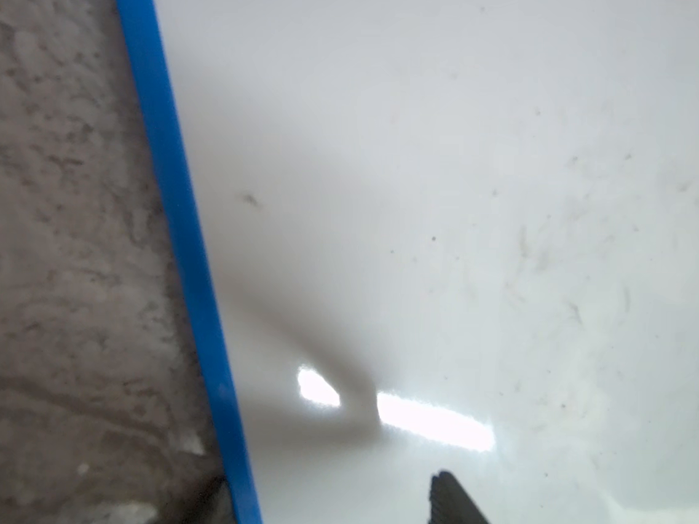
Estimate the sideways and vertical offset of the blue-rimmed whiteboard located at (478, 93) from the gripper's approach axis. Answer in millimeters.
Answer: Right 36 millimetres / up 76 millimetres
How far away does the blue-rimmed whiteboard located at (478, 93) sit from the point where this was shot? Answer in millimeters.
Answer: 102 millimetres
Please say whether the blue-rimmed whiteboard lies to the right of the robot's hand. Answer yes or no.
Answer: Yes
